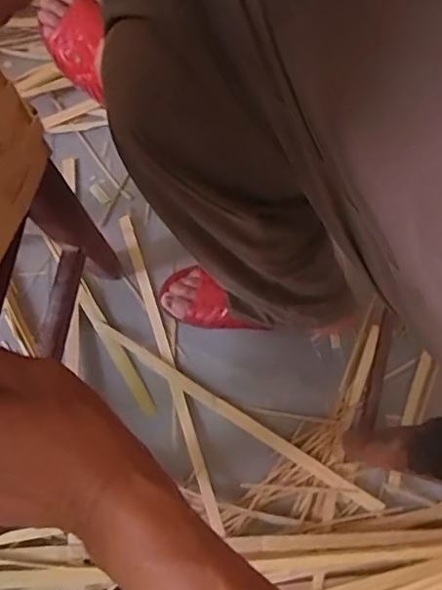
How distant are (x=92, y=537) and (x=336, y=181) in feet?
0.69

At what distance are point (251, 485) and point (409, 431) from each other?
0.856 ft

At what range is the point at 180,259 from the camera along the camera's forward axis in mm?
752

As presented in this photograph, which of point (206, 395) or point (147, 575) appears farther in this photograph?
point (206, 395)

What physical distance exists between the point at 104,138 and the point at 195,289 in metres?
0.27

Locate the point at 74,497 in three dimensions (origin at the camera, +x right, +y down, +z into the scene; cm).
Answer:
(-6.5, 9.0, 24.6)

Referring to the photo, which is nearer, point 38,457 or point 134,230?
point 38,457

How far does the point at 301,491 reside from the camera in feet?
2.22

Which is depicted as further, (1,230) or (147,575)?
(1,230)

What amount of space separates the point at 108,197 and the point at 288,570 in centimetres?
52.1

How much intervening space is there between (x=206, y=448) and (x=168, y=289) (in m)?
0.20

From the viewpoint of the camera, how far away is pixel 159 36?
324mm

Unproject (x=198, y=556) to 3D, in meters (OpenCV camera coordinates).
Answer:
(-0.009, 0.108, 0.230)

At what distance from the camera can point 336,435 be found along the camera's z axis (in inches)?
27.53

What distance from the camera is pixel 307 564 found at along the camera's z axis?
631mm

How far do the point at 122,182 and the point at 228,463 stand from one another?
40.1 centimetres

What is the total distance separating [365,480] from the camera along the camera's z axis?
68.9 cm

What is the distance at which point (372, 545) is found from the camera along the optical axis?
2.077ft

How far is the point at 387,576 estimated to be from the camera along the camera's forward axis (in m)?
0.62

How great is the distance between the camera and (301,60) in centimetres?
25.8

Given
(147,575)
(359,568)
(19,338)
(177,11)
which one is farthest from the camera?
(19,338)

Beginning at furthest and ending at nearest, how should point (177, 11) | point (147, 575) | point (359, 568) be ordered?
point (359, 568) > point (177, 11) > point (147, 575)

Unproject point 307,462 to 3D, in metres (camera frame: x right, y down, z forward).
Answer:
(0.107, 0.207, 0.688)
